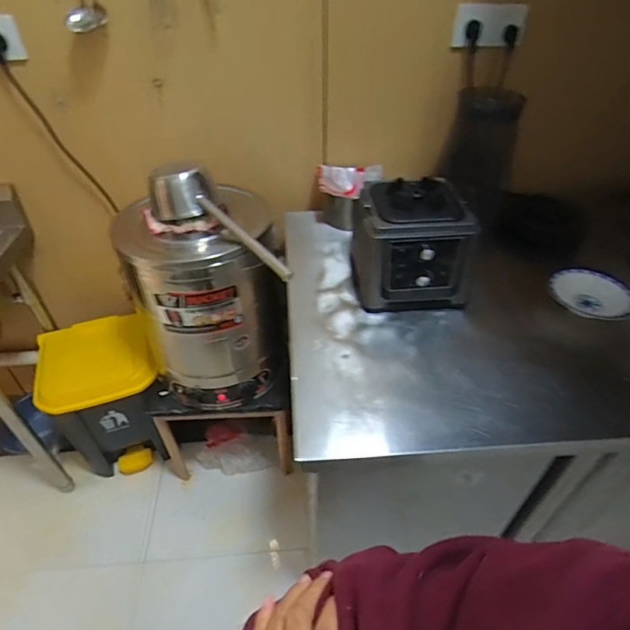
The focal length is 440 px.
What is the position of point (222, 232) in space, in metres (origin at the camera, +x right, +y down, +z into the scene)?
(-0.213, -0.188, 1.009)

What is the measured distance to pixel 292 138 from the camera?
1.21 m

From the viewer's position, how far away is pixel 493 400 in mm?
780

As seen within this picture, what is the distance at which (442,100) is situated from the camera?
3.484 ft

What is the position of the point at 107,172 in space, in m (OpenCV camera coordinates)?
(-0.568, -0.391, 1.208)

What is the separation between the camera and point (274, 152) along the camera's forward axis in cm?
124.0

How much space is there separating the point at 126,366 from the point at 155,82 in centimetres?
75.1

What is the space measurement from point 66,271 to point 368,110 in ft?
3.24

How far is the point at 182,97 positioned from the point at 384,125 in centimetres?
51.9

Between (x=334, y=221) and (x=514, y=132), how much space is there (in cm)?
46.9

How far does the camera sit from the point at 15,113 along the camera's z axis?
1.08 meters

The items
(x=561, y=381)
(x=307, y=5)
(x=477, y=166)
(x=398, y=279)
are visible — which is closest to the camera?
(x=561, y=381)

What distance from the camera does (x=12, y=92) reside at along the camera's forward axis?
3.447 feet

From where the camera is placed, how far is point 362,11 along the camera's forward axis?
0.97 meters

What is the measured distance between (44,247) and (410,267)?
3.532 ft

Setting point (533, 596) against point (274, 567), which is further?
point (274, 567)

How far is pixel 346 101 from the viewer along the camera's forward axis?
1107 millimetres

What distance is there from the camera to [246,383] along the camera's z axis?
1.18 metres

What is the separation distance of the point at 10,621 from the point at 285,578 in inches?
27.21

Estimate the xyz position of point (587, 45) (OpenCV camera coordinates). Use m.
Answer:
(0.450, -0.445, 0.728)

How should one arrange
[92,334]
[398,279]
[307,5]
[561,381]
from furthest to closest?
1. [92,334]
2. [307,5]
3. [398,279]
4. [561,381]

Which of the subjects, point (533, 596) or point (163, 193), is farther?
point (163, 193)
